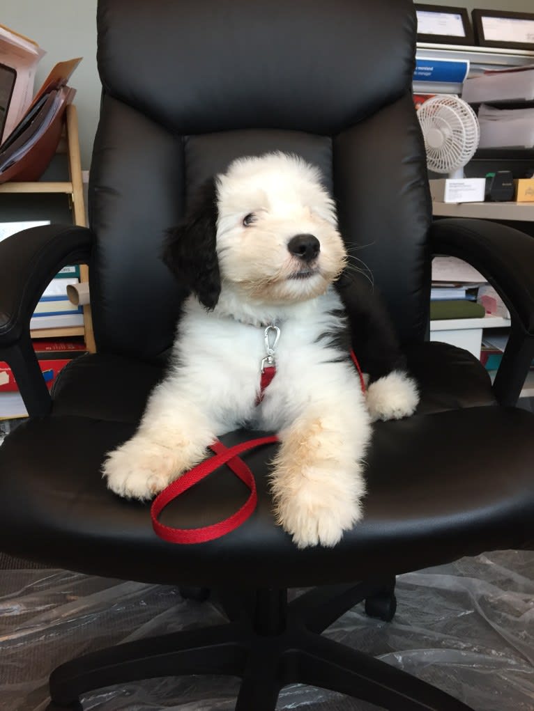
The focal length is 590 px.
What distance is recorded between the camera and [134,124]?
1.46 meters

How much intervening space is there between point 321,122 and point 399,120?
0.20m

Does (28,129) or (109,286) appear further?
(28,129)

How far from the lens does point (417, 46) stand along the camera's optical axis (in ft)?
7.52

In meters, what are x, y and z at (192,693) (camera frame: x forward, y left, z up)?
(1.35, 0.17, -0.78)

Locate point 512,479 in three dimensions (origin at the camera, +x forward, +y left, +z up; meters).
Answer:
(0.82, -0.34, -0.17)

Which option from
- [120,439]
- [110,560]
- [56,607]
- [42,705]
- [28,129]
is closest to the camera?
[110,560]

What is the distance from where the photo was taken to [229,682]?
4.53 feet

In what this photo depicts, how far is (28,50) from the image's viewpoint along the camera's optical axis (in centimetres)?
196

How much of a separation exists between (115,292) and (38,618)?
2.92ft

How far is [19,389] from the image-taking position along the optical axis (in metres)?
1.01

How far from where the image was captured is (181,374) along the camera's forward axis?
3.87 feet

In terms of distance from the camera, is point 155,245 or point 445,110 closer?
point 155,245

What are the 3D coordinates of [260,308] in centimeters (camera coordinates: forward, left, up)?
(115, 1, 9)

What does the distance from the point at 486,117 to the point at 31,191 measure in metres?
1.78

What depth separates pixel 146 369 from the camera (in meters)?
1.40

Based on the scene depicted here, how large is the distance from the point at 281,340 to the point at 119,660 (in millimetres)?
752

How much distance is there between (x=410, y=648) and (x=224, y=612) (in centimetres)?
49

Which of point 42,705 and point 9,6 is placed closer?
point 42,705

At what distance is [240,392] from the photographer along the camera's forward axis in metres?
1.15

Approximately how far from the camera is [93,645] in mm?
1479

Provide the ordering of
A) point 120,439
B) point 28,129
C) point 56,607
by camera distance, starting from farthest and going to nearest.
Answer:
point 28,129, point 56,607, point 120,439

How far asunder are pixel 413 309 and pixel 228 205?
0.61m
